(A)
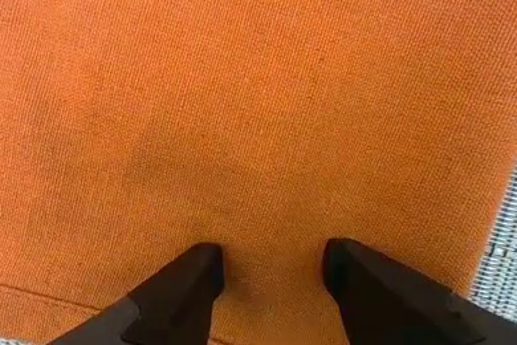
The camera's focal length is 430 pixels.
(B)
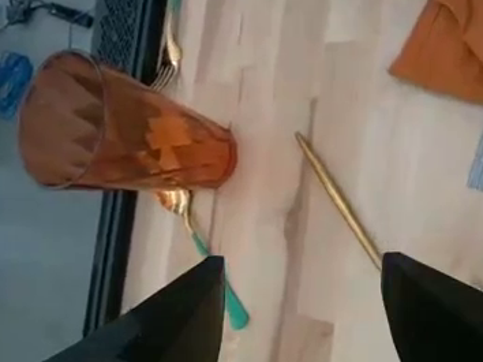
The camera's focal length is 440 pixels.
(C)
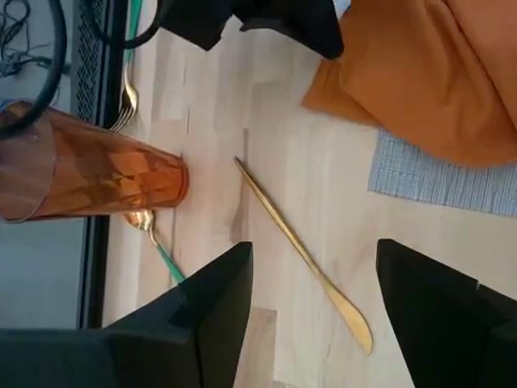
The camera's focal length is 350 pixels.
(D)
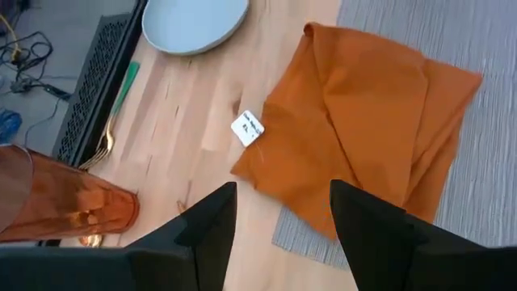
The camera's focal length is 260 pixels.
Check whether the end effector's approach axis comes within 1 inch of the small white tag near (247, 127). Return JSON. {"estimate": false}
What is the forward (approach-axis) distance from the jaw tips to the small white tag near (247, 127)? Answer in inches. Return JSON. {"estimate_in": 10.0}
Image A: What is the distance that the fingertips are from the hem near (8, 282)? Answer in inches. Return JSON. {"estimate_in": 2.9}
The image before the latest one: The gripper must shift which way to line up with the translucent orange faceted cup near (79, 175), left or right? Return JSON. {"estimate": "left"}
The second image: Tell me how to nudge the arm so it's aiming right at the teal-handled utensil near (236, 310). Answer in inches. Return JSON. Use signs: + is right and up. {"right_in": -1.4, "up_in": -6.6}
